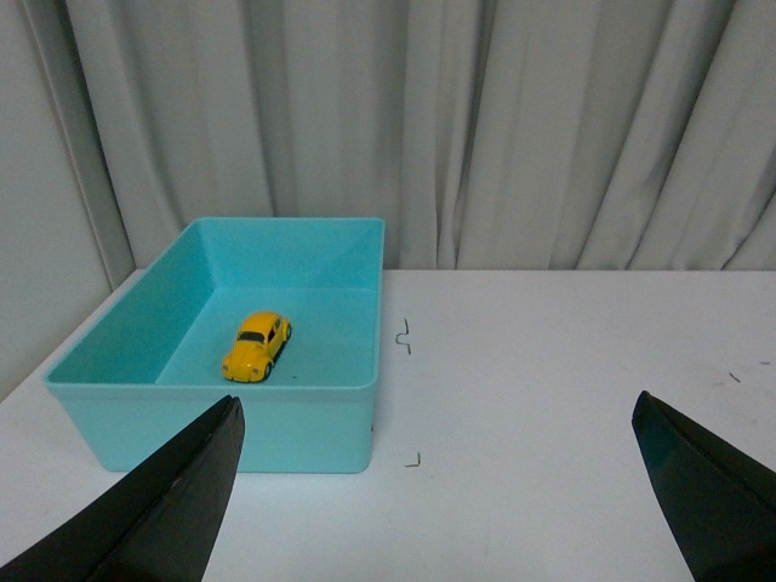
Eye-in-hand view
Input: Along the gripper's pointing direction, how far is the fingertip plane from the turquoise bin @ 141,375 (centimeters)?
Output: Depth-wise, along the approach, the turquoise bin @ 141,375 lies in front of the fingers by 28.5 cm.
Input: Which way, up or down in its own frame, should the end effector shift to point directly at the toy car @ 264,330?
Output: In the gripper's own frame, the vertical direction toward the toy car @ 264,330 is down.
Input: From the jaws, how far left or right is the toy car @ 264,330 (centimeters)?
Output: I need to move sideways to line up with the toy car @ 264,330, and the move is 12.9 cm to the left.
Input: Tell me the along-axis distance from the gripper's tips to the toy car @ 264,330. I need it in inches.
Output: The axial distance from the jaws to the toy car @ 264,330 is 12.6 in.
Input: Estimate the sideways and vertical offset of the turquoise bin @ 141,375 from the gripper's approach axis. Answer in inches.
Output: The in-plane displacement from the gripper axis to the turquoise bin @ 141,375 amounts to 9.6 in to the left and 8.9 in down.
